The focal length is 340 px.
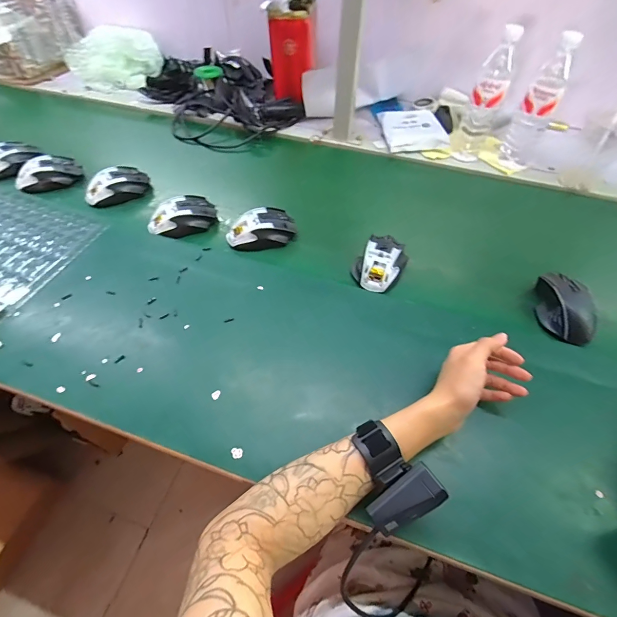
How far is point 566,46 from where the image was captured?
564 mm

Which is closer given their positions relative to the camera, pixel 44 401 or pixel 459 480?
pixel 459 480

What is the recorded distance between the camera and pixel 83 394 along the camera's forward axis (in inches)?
16.53

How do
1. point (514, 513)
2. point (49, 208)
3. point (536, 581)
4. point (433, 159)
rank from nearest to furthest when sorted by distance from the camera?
point (536, 581)
point (514, 513)
point (49, 208)
point (433, 159)

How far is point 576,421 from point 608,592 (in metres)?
0.176

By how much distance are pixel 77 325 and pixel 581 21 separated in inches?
38.69

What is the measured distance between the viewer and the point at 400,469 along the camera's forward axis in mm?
326

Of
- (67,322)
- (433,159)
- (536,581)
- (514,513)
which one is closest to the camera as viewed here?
(536,581)

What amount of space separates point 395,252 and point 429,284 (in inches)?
3.05

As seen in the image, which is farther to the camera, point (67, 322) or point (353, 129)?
point (353, 129)

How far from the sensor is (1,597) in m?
0.853

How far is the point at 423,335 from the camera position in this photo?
490 millimetres

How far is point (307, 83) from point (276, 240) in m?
0.441

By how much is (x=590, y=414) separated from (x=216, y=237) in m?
0.601

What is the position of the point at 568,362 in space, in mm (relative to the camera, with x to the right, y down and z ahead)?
(359, 75, 475)

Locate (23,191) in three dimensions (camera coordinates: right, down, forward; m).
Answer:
(-0.545, -0.224, 0.656)

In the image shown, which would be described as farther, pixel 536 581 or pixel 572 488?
pixel 572 488

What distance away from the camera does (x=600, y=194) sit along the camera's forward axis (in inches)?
26.78

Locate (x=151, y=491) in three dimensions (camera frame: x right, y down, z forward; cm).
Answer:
(-46.1, 53.8, 101.0)

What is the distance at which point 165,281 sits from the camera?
52.9 cm

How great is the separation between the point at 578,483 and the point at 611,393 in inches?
5.91

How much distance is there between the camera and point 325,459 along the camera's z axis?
32.6 cm

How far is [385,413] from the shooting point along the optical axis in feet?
1.355
